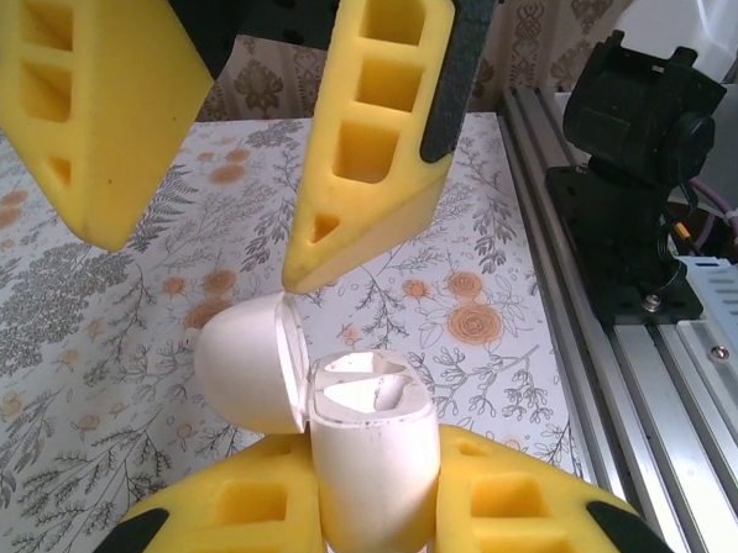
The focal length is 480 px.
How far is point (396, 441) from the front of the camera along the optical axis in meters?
0.07

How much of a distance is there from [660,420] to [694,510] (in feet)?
0.17

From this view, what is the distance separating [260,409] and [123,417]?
0.29 meters

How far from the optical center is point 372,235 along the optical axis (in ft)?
0.29

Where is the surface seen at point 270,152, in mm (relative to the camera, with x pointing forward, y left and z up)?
(562, 116, 145)

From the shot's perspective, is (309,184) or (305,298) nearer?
(309,184)

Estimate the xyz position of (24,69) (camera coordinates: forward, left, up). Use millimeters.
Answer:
(88, 64, 38)

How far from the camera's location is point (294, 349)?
0.259 ft

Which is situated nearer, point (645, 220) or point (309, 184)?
point (309, 184)

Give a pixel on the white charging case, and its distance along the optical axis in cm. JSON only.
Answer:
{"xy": [370, 461], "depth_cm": 6.6}

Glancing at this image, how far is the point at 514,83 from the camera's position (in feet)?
2.08

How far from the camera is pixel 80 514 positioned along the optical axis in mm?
270

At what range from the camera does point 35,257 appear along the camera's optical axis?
0.45 metres

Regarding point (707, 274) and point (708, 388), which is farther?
point (707, 274)

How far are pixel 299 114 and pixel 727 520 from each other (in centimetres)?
63.0

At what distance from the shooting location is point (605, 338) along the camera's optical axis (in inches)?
13.21

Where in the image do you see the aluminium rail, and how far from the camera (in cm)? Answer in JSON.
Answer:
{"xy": [611, 349], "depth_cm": 32.9}

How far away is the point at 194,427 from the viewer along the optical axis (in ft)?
1.00
